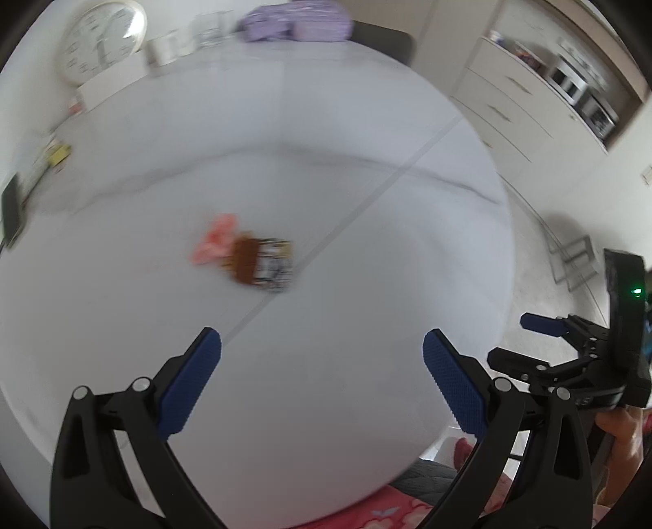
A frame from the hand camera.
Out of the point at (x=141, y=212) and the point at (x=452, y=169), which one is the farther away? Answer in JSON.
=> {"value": "point at (x=452, y=169)"}
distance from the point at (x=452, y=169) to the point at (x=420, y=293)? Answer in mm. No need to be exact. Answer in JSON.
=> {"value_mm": 246}
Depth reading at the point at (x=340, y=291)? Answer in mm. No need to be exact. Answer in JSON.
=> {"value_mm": 255}
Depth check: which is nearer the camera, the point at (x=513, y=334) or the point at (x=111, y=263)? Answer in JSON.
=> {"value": "point at (x=111, y=263)"}
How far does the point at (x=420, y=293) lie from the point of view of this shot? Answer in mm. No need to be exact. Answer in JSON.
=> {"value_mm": 268}
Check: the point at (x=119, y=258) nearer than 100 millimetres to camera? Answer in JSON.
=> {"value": false}
